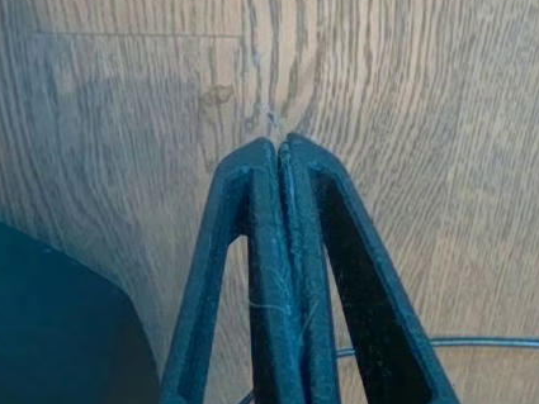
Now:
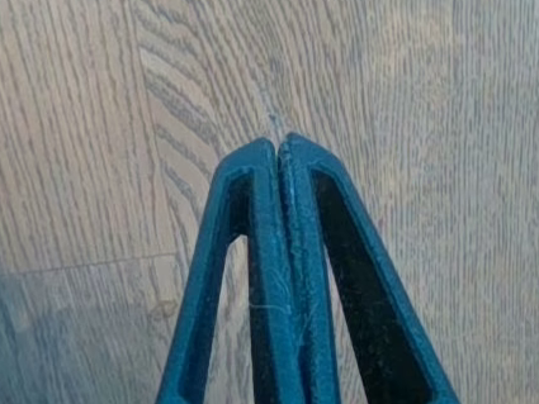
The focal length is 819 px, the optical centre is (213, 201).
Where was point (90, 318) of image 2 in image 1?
[139, 93]
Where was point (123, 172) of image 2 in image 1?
out of view
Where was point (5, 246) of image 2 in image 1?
[56, 2]
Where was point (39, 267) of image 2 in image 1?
[91, 31]
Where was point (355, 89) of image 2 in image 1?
out of view
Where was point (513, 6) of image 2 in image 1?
out of view
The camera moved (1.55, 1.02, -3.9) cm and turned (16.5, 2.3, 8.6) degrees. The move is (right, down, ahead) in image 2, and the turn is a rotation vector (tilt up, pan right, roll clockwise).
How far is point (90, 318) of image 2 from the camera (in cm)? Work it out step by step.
Match in image 1: (139, 93)
Lens distortion: small
Corrected for the turn = (139, 93) rotated by (-16.5, -2.3, -8.6) degrees = (107, 345)
Shift in y = 345 − 318 = 27 px
Pixels from centre = 345 − 201 = 144 px
Depth = (focal length × move down − pixels from centre × move ahead) ÷ shift = (819 × 1.02 − 144 × (-3.9)) ÷ 27 = (835.38 − (-561.6)) ÷ 27 = 1396.98 ÷ 27 = 51.7 cm
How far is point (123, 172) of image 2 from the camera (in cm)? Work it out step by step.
Match in image 1: out of view, so can't triangulate
Estimated depth ≈ 48.5 cm
